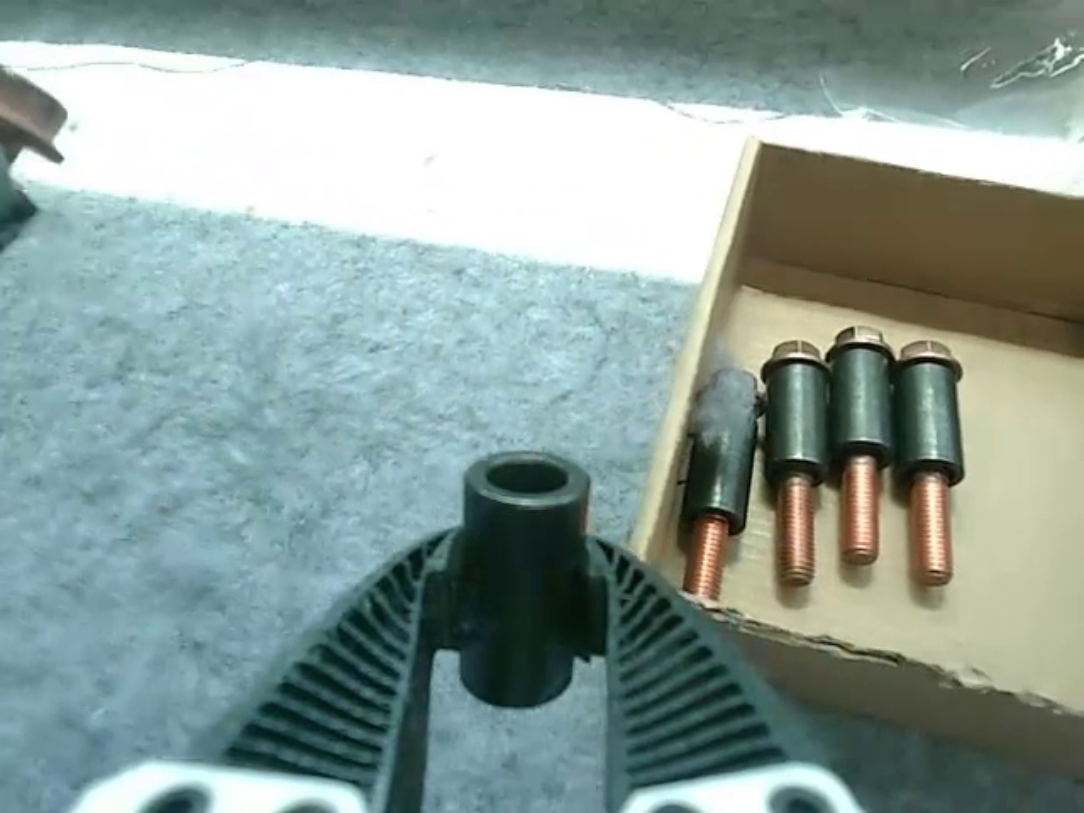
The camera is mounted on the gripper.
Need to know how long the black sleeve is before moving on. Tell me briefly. It's 39 mm long.
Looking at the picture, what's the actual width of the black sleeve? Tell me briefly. 21 mm wide.
